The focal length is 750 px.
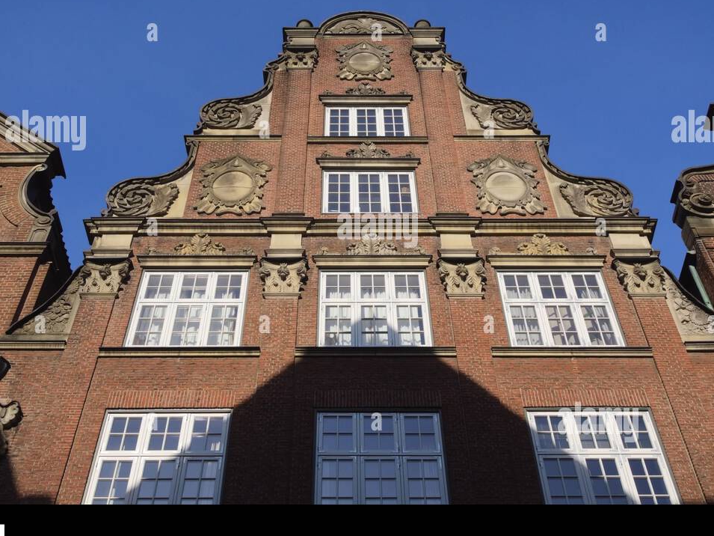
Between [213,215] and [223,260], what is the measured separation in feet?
5.44

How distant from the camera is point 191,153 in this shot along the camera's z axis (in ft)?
61.8

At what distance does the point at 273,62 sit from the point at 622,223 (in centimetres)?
1098

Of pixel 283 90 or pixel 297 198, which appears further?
pixel 283 90

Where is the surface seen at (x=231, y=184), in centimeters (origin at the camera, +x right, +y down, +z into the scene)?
(-299, -199, 1798)

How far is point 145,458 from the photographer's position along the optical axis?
12600 millimetres

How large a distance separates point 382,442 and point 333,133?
372 inches

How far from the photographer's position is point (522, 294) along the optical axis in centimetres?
1542

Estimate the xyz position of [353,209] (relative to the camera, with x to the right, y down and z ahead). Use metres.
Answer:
(-0.08, -1.36, 17.45)

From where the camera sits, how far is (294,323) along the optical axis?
14.6 meters

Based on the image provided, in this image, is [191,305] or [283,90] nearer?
[191,305]

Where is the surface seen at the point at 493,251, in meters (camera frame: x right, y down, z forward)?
(2.94, -0.36, 16.13)

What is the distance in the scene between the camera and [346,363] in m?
13.9

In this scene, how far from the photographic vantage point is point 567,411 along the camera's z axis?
13.2 metres

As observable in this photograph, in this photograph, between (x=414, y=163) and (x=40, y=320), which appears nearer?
(x=40, y=320)

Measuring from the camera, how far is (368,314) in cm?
1496

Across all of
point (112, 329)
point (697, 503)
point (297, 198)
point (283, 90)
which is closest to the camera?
point (697, 503)

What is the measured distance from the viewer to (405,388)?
44.2 feet

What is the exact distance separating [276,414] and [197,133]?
903cm

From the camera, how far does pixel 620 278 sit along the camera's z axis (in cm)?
1554

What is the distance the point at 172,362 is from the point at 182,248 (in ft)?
10.5

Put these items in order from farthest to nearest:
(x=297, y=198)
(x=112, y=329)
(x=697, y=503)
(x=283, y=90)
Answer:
1. (x=283, y=90)
2. (x=297, y=198)
3. (x=112, y=329)
4. (x=697, y=503)

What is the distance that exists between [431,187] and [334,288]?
3.92 metres
